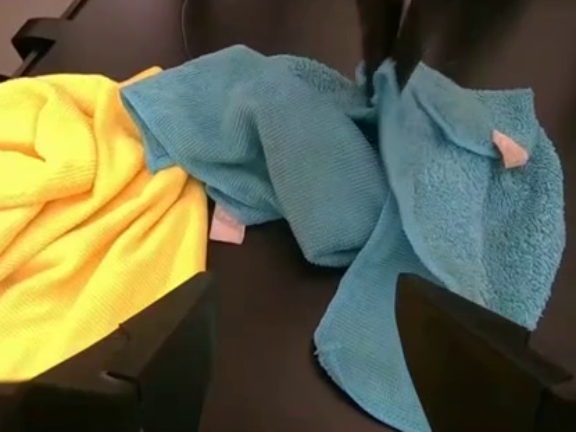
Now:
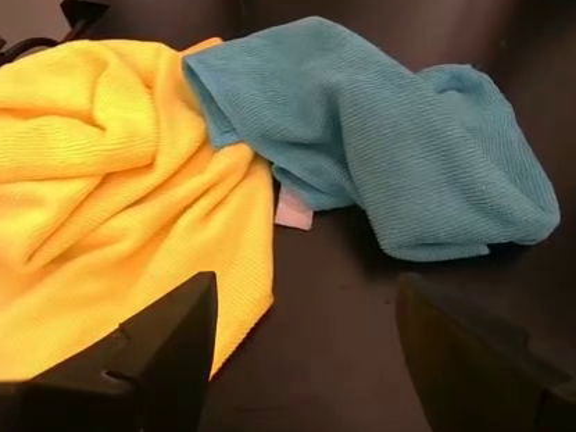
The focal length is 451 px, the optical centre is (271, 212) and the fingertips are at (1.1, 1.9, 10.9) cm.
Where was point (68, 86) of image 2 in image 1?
[10, 122]
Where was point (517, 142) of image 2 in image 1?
[430, 154]
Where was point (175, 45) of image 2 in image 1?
[117, 76]
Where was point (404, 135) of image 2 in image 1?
[316, 152]
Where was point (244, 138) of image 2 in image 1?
[177, 161]
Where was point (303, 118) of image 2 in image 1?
[228, 141]
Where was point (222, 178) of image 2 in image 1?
[157, 200]
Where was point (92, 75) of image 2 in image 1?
[33, 110]
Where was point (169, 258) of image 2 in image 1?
[107, 278]
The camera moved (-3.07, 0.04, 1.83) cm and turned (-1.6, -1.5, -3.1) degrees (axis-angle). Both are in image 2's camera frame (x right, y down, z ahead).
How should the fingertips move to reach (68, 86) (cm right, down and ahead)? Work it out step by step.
Same point in image 1: (10, 122)
Lens distortion: small
Without the rotation = (10, 122) rotated by (1.6, 1.5, 3.1) degrees = (29, 97)
Disparity in x = 29 − 68 = -39 px
Pixels from centre = 29 − 271 = -242 px
Depth = (focal length × move right − pixels from centre × move ahead) ÷ disparity = (451 × (-3.07) − (-242) × 1.83) ÷ (-39) = (-1384.57 − (-442.86)) ÷ (-39) = -941.71 ÷ (-39) = 24.1 cm
Right of the camera = (x − centre x) × depth ÷ focal length = (68 − 271) × 24.1 ÷ 451 = -10.8 cm
Down from the camera = (y − centre y) × depth ÷ focal length = (86 − 212) × 24.1 ÷ 451 = -6.7 cm
From the fingertips = (right, down, depth) − fingertips = (-10.8, -6.7, 24.1) − (1.1, 1.9, 10.9) = (-11.9, -8.6, 13.2) cm
Between the fingers? no
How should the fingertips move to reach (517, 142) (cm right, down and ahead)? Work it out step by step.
Same point in image 1: (430, 154)
Lens distortion: small
Without the rotation = (430, 154) rotated by (1.6, 1.5, 3.1) degrees = (447, 150)
Disparity in x = 447 − 517 = -70 px
Pixels from centre = 447 − 271 = 176 px
Depth = (focal length × move right − pixels from centre × move ahead) ÷ disparity = (451 × (-3.07) − 176 × 1.83) ÷ (-70) = (-1384.57 − 322.08) ÷ (-70) = -1706.65 ÷ (-70) = 24.4 cm
Right of the camera = (x − centre x) × depth ÷ focal length = (517 − 271) × 24.4 ÷ 451 = 13.3 cm
Down from the camera = (y − centre y) × depth ÷ focal length = (142 − 212) × 24.4 ÷ 451 = -3.8 cm
From the fingertips = (right, down, depth) − fingertips = (13.3, -3.8, 24.4) − (1.1, 1.9, 10.9) = (12.2, -5.7, 13.5) cm
Between the fingers? no
